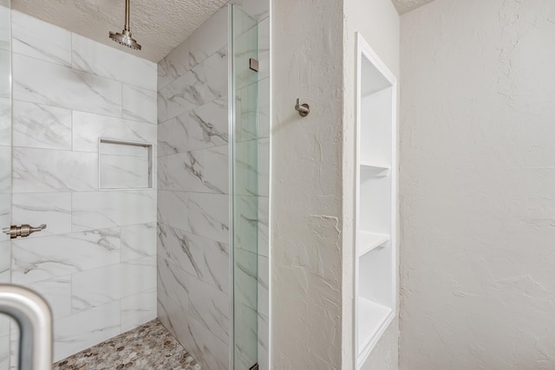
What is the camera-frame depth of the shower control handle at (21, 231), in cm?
98.9
